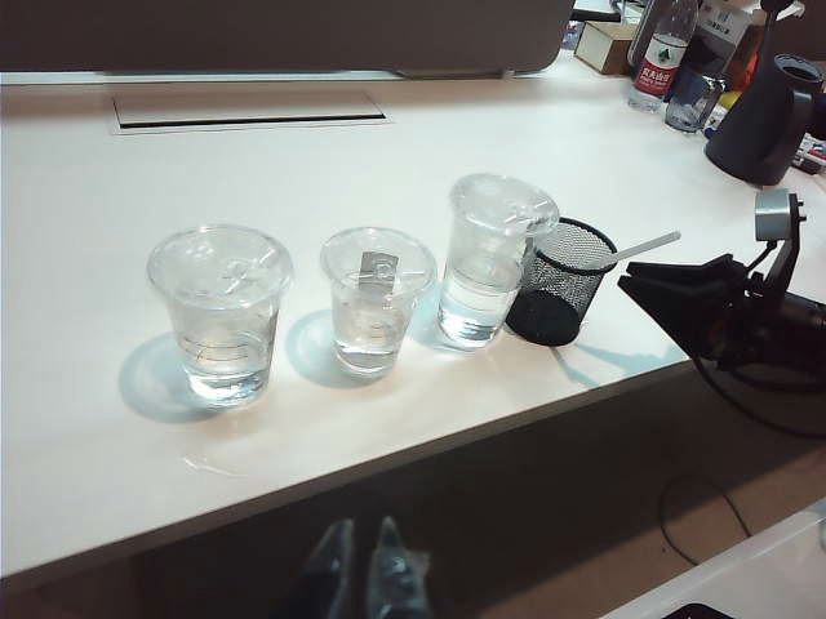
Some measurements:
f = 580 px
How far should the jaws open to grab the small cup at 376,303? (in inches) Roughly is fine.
Maybe 3 in.
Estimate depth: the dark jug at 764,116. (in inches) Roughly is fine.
Estimated at 36 in.
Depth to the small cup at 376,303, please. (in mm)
Roughly 457 mm from the viewpoint.
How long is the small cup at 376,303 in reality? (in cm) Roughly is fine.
I'd say 12 cm.
